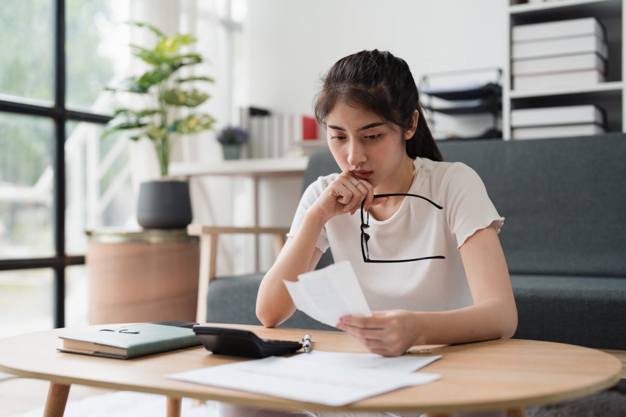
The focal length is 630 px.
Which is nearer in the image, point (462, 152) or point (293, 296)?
point (293, 296)

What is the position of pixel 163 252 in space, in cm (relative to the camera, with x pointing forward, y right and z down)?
(262, -62, 18)

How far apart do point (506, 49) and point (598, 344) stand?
1.40 meters

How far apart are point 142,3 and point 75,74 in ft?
1.62

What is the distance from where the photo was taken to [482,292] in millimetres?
1051

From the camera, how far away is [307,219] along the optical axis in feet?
4.14

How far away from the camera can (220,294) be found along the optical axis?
2.21 m

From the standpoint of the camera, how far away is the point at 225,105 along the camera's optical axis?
12.2 feet

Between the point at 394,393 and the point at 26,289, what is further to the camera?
the point at 26,289

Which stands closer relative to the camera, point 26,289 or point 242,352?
point 242,352

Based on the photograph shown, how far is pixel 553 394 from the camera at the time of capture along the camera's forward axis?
2.09 ft

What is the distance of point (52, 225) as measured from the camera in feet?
9.89

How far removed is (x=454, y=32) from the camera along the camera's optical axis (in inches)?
123

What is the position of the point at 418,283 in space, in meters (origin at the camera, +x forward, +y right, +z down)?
(1.24, 0.21, 0.15)

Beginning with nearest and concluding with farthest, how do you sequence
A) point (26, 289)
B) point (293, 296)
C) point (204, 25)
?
1. point (293, 296)
2. point (26, 289)
3. point (204, 25)

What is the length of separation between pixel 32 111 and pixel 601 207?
2397mm

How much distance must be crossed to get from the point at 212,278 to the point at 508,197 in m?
1.12

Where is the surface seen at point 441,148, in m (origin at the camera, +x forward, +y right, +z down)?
(2.44, 0.49, -0.23)

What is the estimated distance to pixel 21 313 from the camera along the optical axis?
310 cm

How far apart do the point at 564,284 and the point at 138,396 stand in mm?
1472

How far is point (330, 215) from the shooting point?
4.10 feet

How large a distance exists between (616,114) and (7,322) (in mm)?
2967

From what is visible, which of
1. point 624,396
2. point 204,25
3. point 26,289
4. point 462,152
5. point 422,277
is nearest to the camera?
point 422,277
